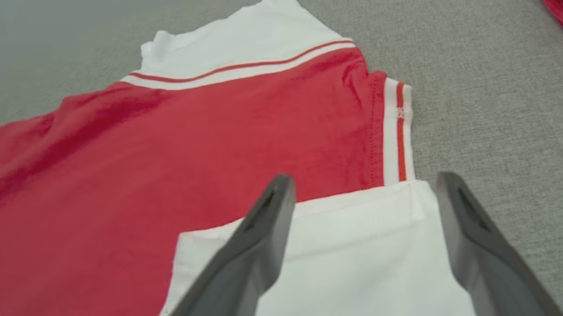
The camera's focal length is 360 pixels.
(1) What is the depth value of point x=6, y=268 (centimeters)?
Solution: Roughly 22.4 centimeters from the viewpoint.
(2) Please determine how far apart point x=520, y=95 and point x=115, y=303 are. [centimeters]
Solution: About 23.1 centimeters.
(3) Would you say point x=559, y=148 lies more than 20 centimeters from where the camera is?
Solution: No.
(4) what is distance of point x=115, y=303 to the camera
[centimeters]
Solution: Around 18.6 centimeters.
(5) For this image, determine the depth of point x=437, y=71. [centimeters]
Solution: Estimated at 20.0 centimeters.
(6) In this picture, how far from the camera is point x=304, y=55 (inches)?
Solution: Maybe 9.2 inches.
